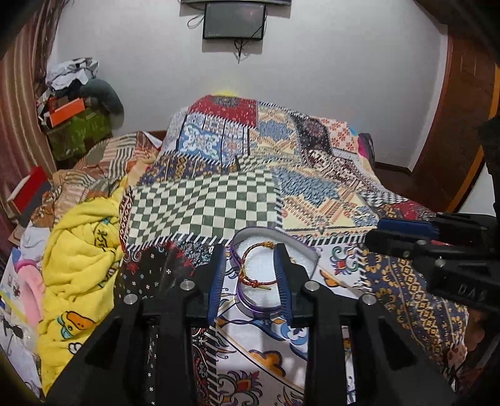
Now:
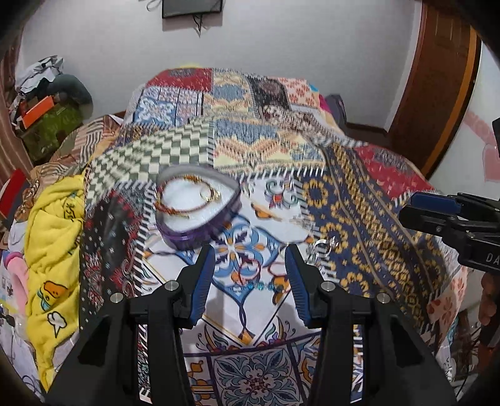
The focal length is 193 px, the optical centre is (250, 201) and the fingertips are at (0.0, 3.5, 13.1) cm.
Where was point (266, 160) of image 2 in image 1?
[333, 226]
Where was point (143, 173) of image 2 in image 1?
[207, 226]
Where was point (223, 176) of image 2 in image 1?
[300, 244]
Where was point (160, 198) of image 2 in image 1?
[244, 269]
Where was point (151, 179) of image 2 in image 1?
[216, 234]
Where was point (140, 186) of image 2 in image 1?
[203, 241]
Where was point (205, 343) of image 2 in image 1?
[283, 401]
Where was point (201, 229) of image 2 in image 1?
[286, 304]
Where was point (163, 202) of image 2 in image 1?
[247, 275]
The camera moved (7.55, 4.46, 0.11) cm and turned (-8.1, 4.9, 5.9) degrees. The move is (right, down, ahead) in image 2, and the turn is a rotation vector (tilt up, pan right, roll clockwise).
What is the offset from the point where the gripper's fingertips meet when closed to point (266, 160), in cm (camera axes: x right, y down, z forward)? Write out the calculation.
In image 1: (333, 226)
Lens distortion: too large to triangulate
Estimated depth ≈ 26.8 cm
Right of the camera = (x - centre x) · depth / focal length = (266 - 250) · 26.8 / 193 = 2.2 cm
Down from the camera = (y - centre y) · depth / focal length = (160 - 201) · 26.8 / 193 = -5.7 cm
From the fingertips = (right, down, depth) - fingertips = (2.2, -5.7, 26.8) - (0.0, 3.5, 13.1) = (2.2, -9.2, 13.7) cm
Between the fingers? no
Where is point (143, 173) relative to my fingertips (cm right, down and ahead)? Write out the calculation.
In image 1: (207, 226)
Lens distortion: too large to triangulate
Estimated depth ≈ 23.9 cm
Right of the camera ≈ -15.1 cm
Down from the camera ≈ -4.0 cm
From the fingertips = (right, down, depth) - fingertips = (-15.1, -4.0, 23.9) - (0.0, 3.5, 13.1) = (-15.1, -7.5, 10.8) cm
Between the fingers? no
